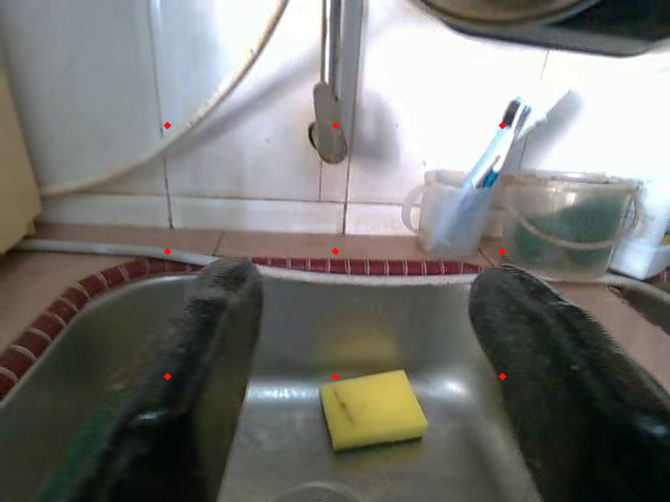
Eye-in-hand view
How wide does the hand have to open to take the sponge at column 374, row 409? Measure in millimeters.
My estimate is 68mm.
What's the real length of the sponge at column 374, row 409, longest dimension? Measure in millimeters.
I'd guess 96mm.
